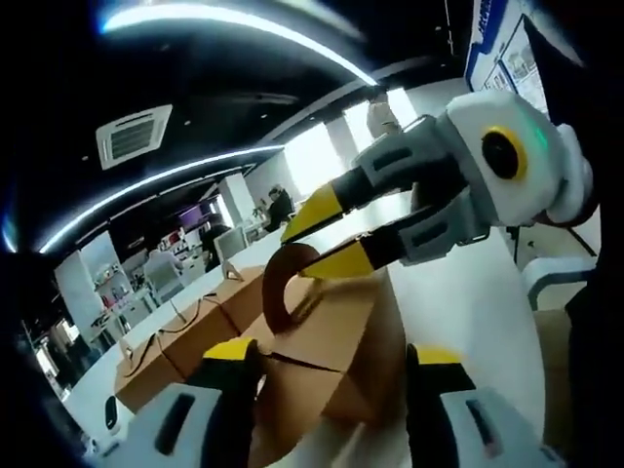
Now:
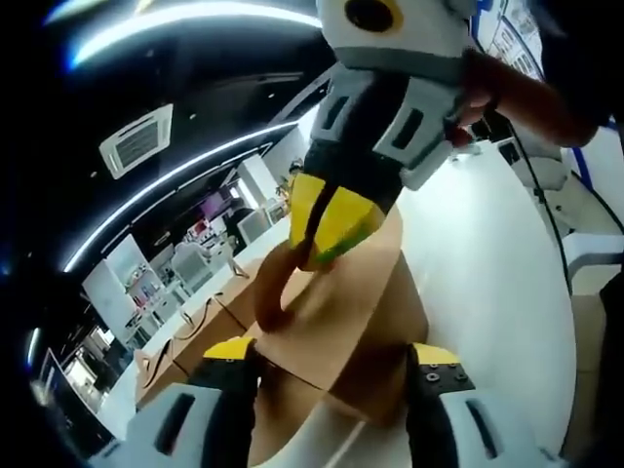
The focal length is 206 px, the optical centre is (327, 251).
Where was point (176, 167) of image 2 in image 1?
[162, 171]
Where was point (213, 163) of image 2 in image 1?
[197, 174]
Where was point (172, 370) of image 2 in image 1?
[160, 361]
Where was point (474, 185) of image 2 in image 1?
hidden
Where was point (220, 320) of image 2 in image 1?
[213, 319]
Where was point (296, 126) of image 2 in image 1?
[282, 150]
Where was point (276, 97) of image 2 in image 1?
[268, 119]
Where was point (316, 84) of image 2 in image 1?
[307, 111]
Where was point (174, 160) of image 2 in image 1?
[161, 164]
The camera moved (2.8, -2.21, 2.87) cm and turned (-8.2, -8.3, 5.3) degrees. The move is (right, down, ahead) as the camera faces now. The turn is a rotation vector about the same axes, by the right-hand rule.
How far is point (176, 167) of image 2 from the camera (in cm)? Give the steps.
Same point in image 1: (162, 171)
Lens distortion: too large to triangulate
Estimated depth ≈ 278.2 cm
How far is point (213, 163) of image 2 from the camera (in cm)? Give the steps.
Same point in image 1: (197, 174)
Lens distortion: too large to triangulate
Estimated depth ≈ 398.9 cm
